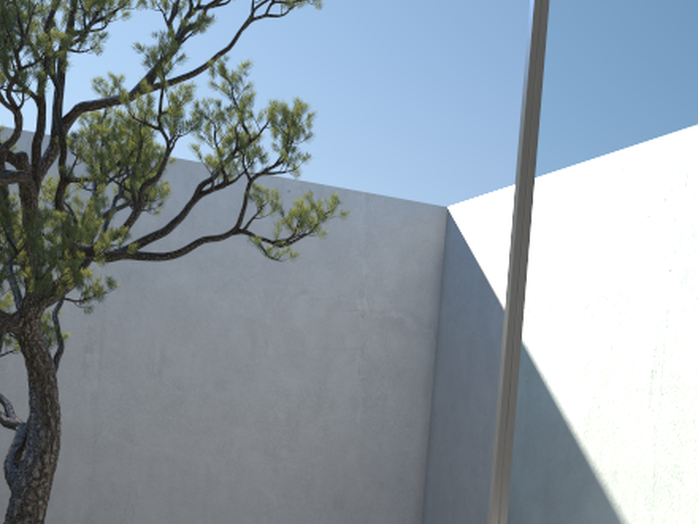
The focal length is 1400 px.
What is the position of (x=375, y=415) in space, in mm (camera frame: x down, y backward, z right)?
(1039, -9583, 175)

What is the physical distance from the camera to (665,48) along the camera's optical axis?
144 inches

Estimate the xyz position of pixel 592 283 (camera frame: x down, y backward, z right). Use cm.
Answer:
(5, -351, 61)

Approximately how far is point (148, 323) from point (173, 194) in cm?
84

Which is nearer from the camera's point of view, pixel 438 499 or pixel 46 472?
pixel 46 472

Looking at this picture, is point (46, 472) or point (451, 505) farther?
point (451, 505)

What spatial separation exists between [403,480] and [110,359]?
7.10 feet

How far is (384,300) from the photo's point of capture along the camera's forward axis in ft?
31.8

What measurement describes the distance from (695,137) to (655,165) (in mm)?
148

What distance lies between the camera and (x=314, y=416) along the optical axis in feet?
30.9

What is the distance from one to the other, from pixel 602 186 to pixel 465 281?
19.6 ft

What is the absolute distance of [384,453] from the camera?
31.4 ft

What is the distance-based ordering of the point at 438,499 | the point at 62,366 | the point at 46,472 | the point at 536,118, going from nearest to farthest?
the point at 536,118
the point at 46,472
the point at 62,366
the point at 438,499

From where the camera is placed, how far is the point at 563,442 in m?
3.43

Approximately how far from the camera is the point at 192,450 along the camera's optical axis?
29.8 feet

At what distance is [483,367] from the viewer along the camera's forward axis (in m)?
9.11

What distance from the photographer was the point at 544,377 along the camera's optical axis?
343 centimetres

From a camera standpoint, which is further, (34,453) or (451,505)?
(451,505)

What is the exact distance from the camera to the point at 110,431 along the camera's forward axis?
29.2ft

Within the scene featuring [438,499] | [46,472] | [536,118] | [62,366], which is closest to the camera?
[536,118]

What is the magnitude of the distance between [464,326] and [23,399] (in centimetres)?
289

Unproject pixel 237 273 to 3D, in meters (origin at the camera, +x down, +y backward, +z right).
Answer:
(0.08, -9.33, -0.73)

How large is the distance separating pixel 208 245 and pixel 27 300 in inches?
157
